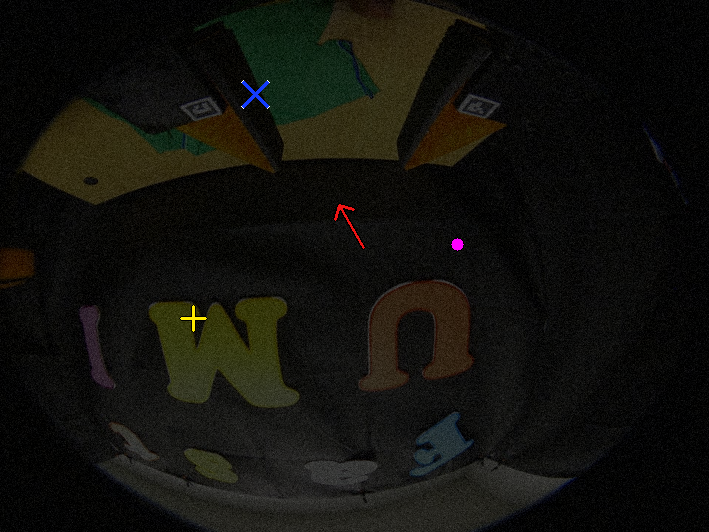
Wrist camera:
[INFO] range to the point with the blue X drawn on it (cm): 7.7
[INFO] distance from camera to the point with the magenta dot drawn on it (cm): 53.3
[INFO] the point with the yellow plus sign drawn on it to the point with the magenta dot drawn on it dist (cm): 62.7
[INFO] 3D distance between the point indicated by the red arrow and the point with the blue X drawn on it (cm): 41.0
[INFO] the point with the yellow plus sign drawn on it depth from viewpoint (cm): 40.0
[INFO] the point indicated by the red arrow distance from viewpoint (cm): 48.4
